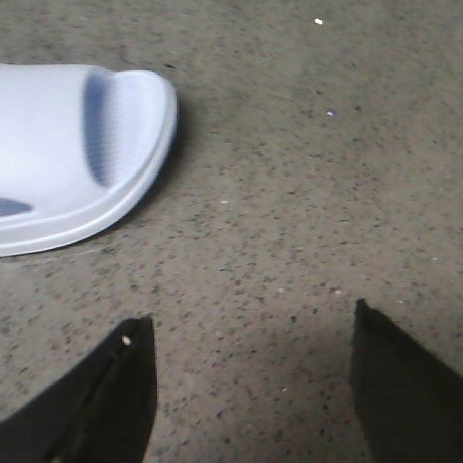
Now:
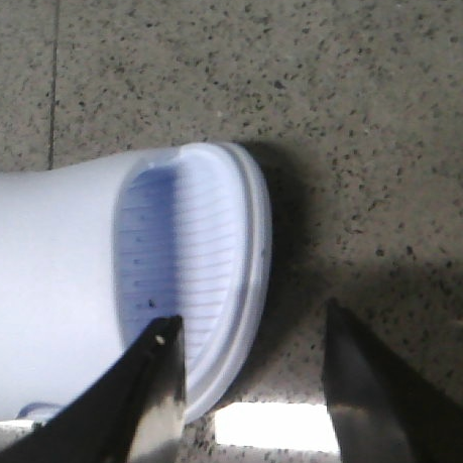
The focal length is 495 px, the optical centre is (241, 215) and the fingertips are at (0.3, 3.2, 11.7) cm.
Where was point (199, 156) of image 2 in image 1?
[129, 80]
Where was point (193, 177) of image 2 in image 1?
[124, 91]
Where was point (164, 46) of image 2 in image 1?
[86, 39]
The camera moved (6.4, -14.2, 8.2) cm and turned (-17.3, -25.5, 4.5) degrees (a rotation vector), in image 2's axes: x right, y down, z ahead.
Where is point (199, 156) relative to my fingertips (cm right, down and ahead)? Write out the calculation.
Match in image 1: (129, 80)
Lens distortion: small
With the camera's turn undone = (129, 80) rotated by (17.3, 25.5, -4.5) degrees = (336, -100)
Shift in y = -100 - 156 = -256 px
Pixels from centre = -100 - 215 = -315 px
Depth = (focal length * move down - pixels from centre * move ahead) / shift = (495 * (-14.2) - (-315) * 8.2) / (-256) = (-7029 - (-2583)) / (-256) = -4446 / (-256) = 17.4 cm
Right of the camera = (x - centre x) * depth / focal length = (199 - 241) * 17.4 / 495 = -1.5 cm
Down from the camera = (y - centre y) * depth / focal length = (156 - 215) * 17.4 / 495 = -2.1 cm
From the fingertips = (right, down, depth) - fingertips = (-1.5, -2.1, 17.4) - (0.3, 3.2, 11.7) = (-1.8, -5.3, 5.7) cm
If I closed now, would that point be between the fingertips? no
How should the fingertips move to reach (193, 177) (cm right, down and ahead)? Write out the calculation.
Match in image 1: (124, 91)
Lens distortion: small
With the camera's turn undone = (124, 91) rotated by (17.3, 25.5, -4.5) degrees = (332, -84)
Shift in y = -84 - 177 = -261 px
Pixels from centre = -84 - 215 = -299 px
Depth = (focal length * move down - pixels from centre * move ahead) / shift = (495 * (-14.2) - (-299) * 8.2) / (-261) = (-7029 - (-2451.8)) / (-261) = -4577.2 / (-261) = 17.5 cm
Right of the camera = (x - centre x) * depth / focal length = (193 - 241) * 17.5 / 495 = -1.7 cm
Down from the camera = (y - centre y) * depth / focal length = (177 - 215) * 17.5 / 495 = -1.3 cm
From the fingertips = (right, down, depth) - fingertips = (-1.7, -1.3, 17.5) - (0.3, 3.2, 11.7) = (-2.0, -4.5, 5.8) cm
If I closed now, would that point be between the fingertips? no
